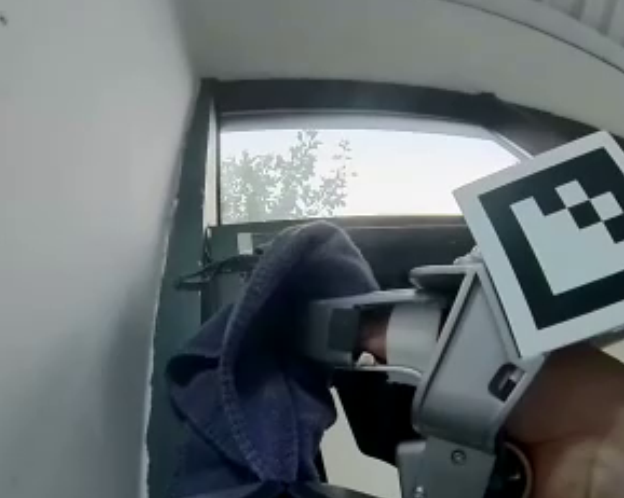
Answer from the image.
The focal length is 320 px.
The cloth seen at [268, 358] vs the spot at pixel [543, 436], which is nearer the lens? Tell me briefly. The spot at pixel [543, 436] is closer.
How far is the spot at pixel [275, 302] from me, looking through this camera? Round it. Tell me briefly. That's 14 cm.
Can you tell how far the spot at pixel [452, 93] is from the camera? Round it. Tell me briefly. Depth: 112 cm.
what is distance between the cloth seen at [268, 358] and the spot at pixel [50, 376]
Round it. Tell me briefly. They're about 9 cm apart.
Work out whether the spot at pixel [430, 455] or the spot at pixel [199, 326] is the more distant one. Tell me briefly. The farther one is the spot at pixel [199, 326].
What's the depth to the spot at pixel [50, 376]? Round it. Tell me briefly. The camera is 8 cm from the spot at pixel [50, 376].
